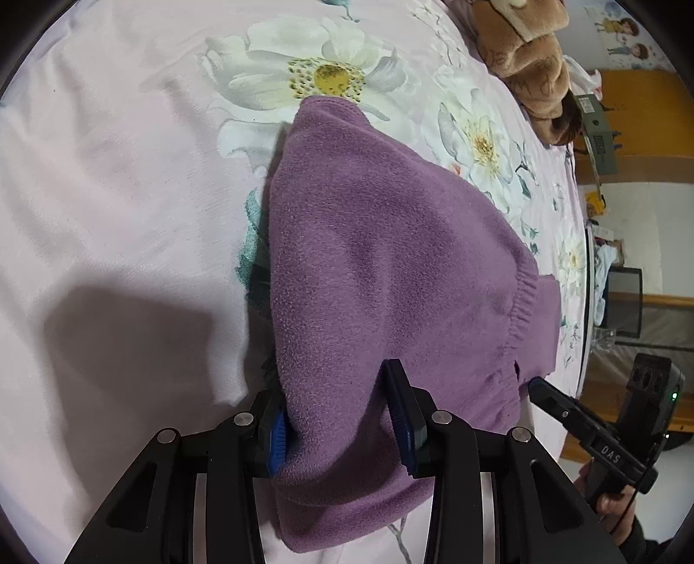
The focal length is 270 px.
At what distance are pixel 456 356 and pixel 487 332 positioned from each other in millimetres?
34

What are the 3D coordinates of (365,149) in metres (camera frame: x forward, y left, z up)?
(0.083, -0.006, 0.052)

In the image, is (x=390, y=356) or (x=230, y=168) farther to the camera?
(x=390, y=356)

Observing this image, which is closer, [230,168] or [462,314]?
[230,168]

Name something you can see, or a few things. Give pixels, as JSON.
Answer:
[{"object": "brown plush blanket", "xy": [533, 65]}]

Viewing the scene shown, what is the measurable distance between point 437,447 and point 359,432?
3.6 centimetres

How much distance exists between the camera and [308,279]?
81mm

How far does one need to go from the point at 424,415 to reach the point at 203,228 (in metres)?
0.100

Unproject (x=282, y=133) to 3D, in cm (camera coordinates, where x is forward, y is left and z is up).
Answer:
(10.1, 2.9, 7.4)

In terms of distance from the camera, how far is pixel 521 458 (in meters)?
0.052

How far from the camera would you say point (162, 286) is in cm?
7.7

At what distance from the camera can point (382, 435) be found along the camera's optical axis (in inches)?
4.14

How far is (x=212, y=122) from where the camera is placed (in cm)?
8.1

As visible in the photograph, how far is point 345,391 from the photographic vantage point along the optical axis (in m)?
0.087

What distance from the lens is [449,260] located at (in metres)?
0.108

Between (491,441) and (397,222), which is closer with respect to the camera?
(491,441)

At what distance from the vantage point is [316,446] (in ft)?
0.268

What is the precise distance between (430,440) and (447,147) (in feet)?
0.697
